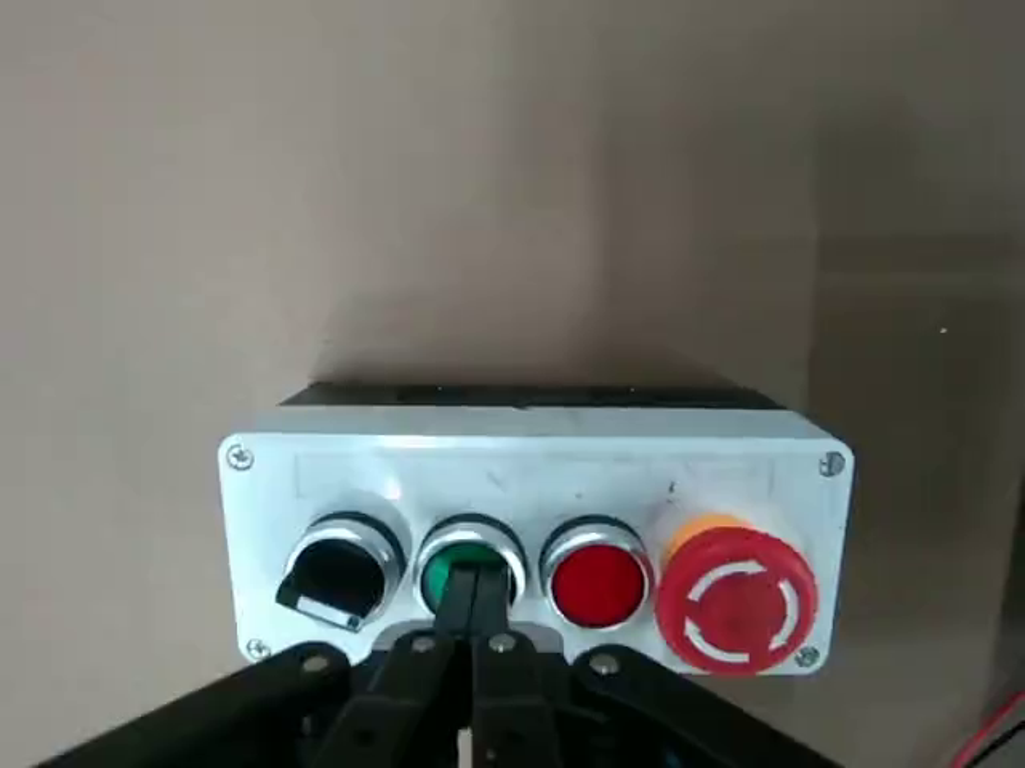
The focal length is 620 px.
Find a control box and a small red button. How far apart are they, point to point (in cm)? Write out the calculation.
Control box: pixel (667, 524), depth: about 16.6 cm
Small red button: pixel (599, 580), depth: about 16.0 cm
Difference across the image: about 2.3 cm
Depth difference = 16.6 - 16.0 = 0.6 cm
Distance = sqrt(difference across the image^2 + depth difference^2) = sqrt(2.3^2 + 0.6^2) = 2.4 cm
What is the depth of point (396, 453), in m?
0.164
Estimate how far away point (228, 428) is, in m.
0.231
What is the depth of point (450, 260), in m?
0.215
